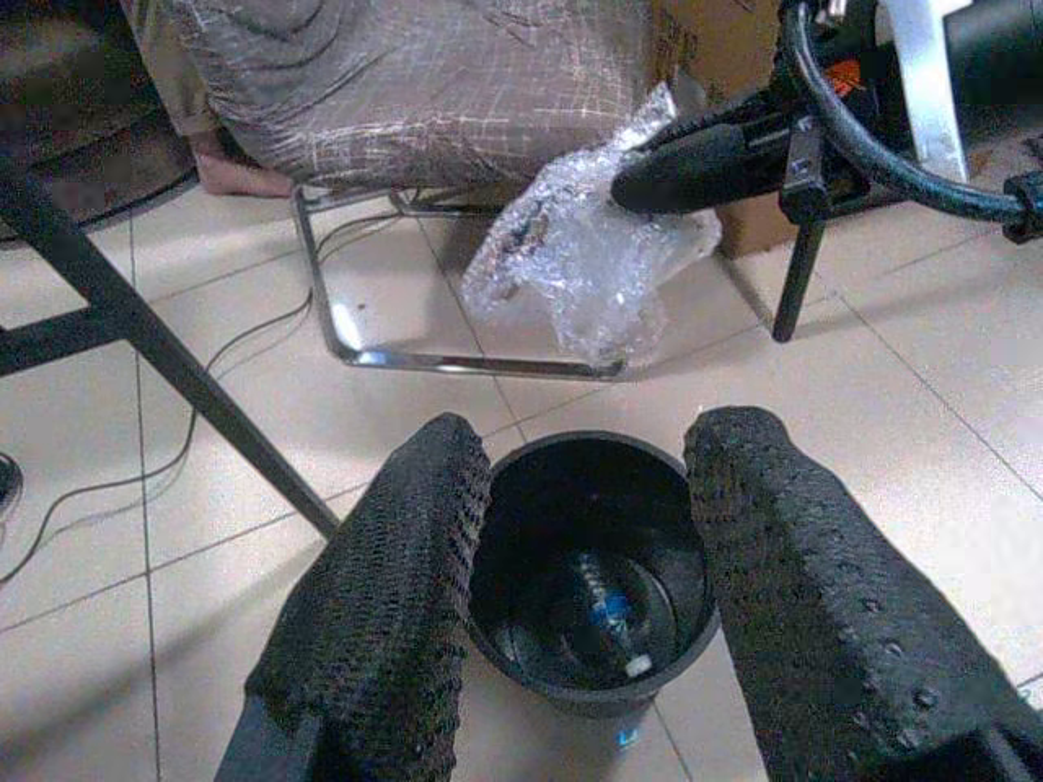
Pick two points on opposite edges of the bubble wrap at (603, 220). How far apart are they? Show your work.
True span ≈ 7.2 cm
Edges: (535, 180), (682, 268)
Span in the image = √((682 − 535)² + (268 − 180)²) = 171 px
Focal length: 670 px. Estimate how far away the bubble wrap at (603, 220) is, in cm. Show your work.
Distance from the camera = focal length × true span / span in the image = 670 × 7.2 / 171 = 28.2 cm
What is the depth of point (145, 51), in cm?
110.9
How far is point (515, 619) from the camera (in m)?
0.744
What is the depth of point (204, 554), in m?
0.886
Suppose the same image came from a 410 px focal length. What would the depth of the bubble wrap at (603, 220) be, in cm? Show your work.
Distance from the camera = focal length × true span / span in the image = 410 × 7.2 / 171 = 17.3 cm
